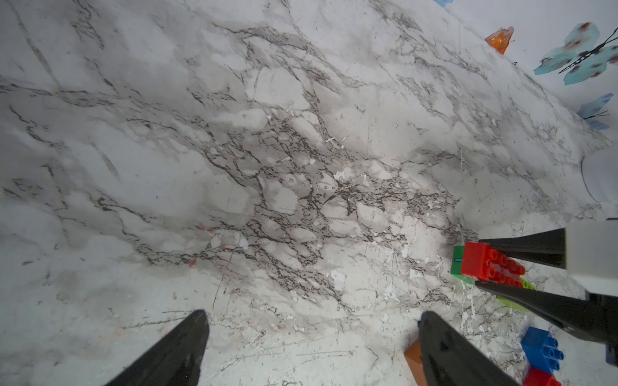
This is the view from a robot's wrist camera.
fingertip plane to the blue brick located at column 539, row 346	0.090 metres
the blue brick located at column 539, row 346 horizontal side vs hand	Right
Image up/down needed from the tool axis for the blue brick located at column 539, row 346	Down
